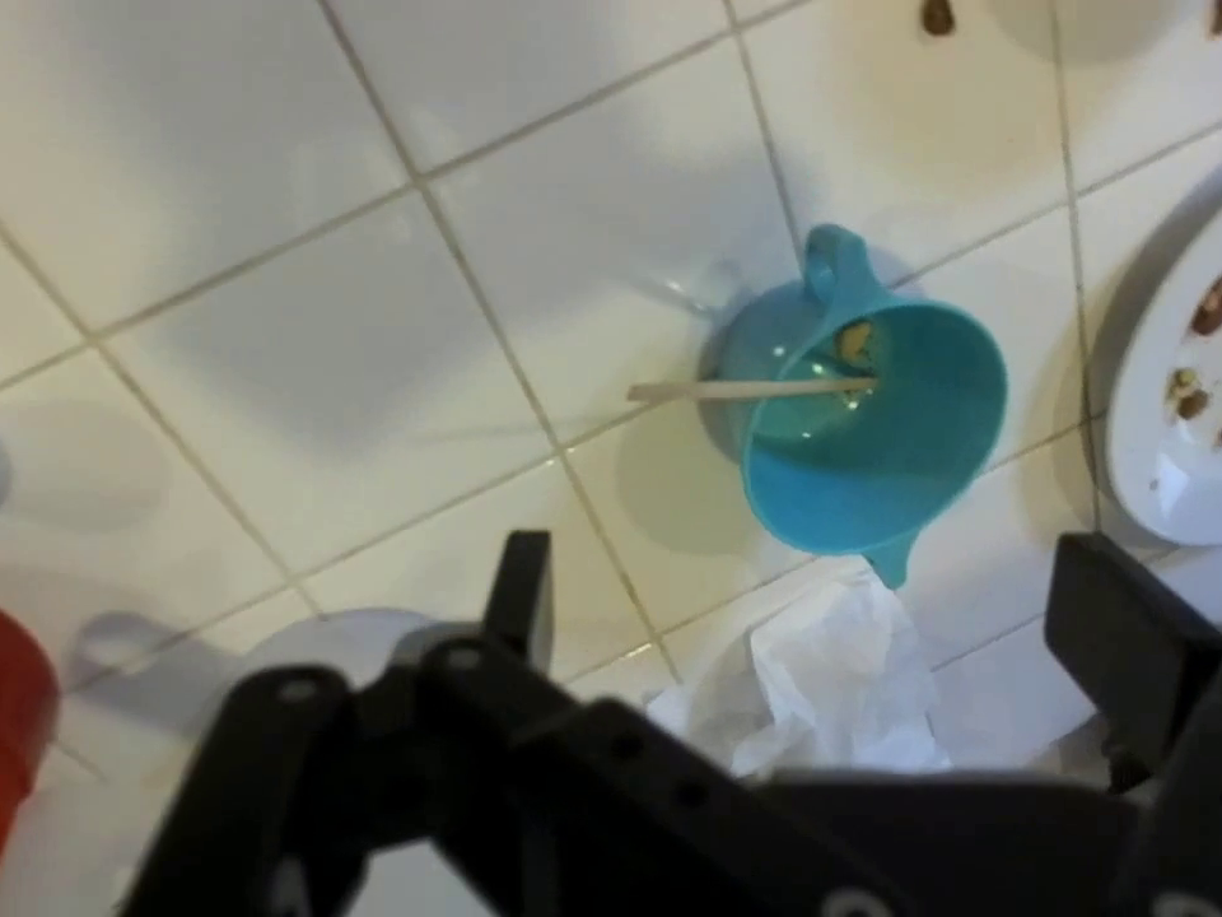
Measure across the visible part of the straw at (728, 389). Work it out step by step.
True size ≈ 9.8 cm
Edge pixels: (628, 392), (872, 386)
Apparent size = √((872 − 628)² + (392 − 386)²) = 244 px
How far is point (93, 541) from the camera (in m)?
0.320
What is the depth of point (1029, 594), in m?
0.478
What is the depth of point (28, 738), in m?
0.315
